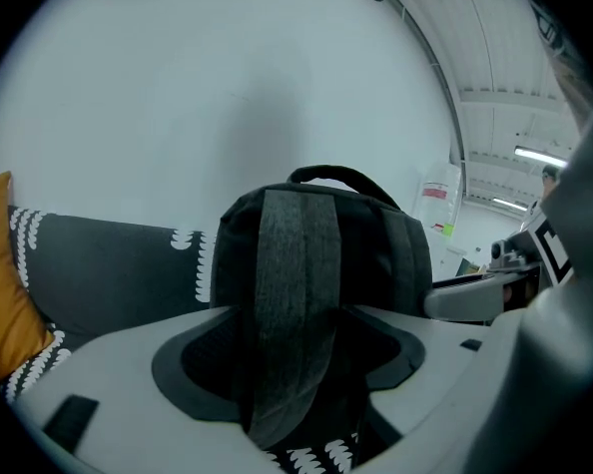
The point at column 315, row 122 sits 17 inches from the camera.
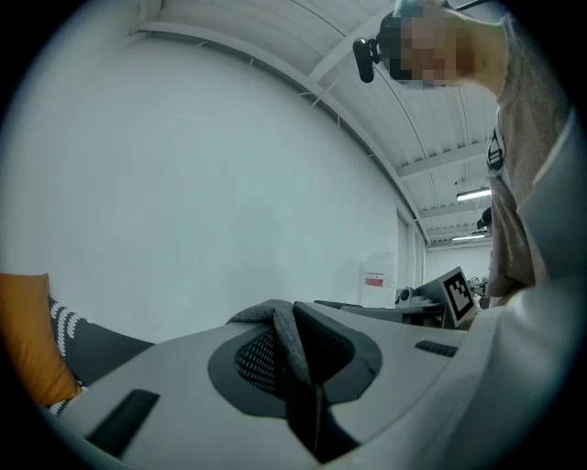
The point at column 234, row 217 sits 25 inches from the camera.
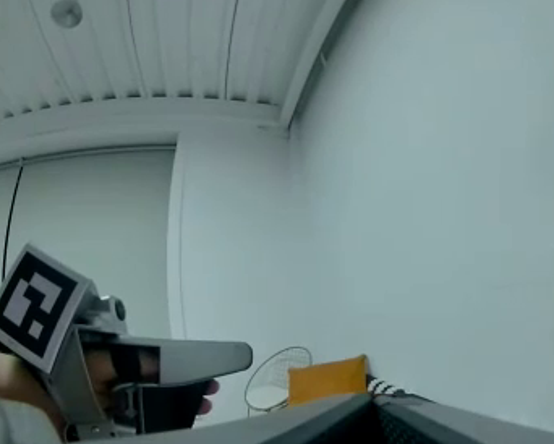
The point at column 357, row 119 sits 47 inches from the camera.
